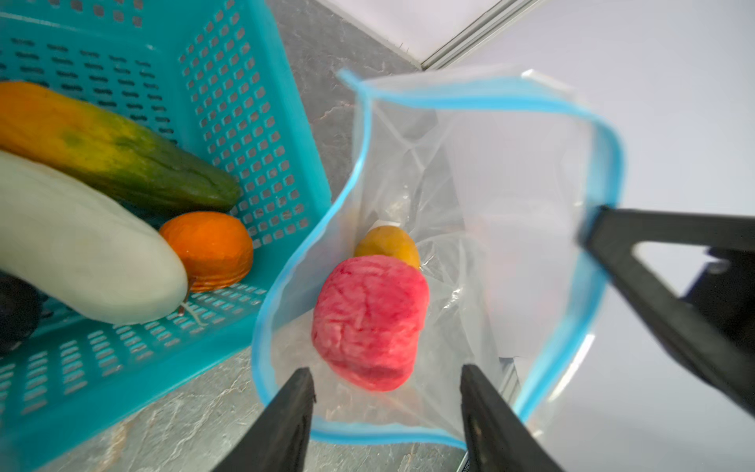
Seen from the camera, does reaching the orange at column 208, row 238 from its left put the hand between the white radish and the orange at column 208, row 238? -> Yes
Which side of the white radish is its far side from the gripper, left or right, as the camera sees it? -> Left
Which side of the gripper, left or right, faces toward the orange at column 208, row 238 in the camera image? -> Left
